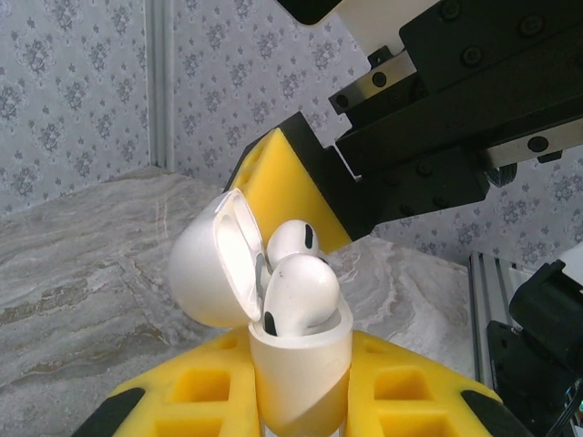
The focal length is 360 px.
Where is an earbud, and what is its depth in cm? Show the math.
Location: (302, 295)
Opposite edges: (265, 295), (339, 295)
Size in pixels = 339 - 265 = 74 px
Real size: about 1.5 cm
Depth = focal length * real size / size in pixels = 360 * 1.5 / 74 = 7.3 cm
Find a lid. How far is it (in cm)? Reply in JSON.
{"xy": [217, 257], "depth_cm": 6.2}
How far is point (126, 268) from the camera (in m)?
0.491
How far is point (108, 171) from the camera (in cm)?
75.6
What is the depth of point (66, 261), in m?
0.483
